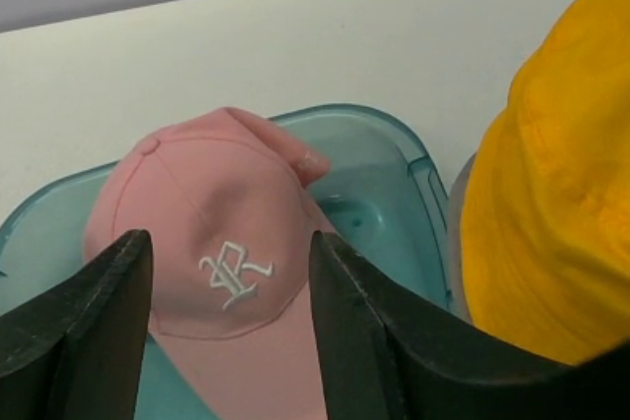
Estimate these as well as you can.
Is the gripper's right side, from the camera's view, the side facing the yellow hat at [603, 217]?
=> Yes.
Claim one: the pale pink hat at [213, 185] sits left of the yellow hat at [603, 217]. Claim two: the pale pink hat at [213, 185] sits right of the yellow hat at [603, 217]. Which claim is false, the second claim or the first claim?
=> The second claim.
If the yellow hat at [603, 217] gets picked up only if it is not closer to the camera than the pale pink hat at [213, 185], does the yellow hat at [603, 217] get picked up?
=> No.
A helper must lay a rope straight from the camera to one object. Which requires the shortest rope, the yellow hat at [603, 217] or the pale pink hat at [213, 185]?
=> The yellow hat.
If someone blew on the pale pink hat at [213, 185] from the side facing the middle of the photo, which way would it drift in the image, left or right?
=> Left.
